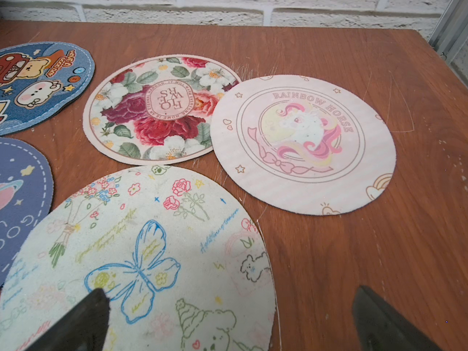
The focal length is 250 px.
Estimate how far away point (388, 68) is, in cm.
30.6
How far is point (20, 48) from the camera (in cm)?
34.2
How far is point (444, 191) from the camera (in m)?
0.201
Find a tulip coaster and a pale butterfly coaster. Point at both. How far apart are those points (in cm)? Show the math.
Tulip coaster: pixel (147, 111), depth ≈ 26.0 cm
Pale butterfly coaster: pixel (153, 236), depth ≈ 18.0 cm
Offset in the image plane ≈ 10.5 cm
Depth offset = 26.0 − 18.0 = 8.0 cm
Distance = √(offset in the image plane² + depth offset²) = √(10.5² + 8.0²) = 13.2 cm
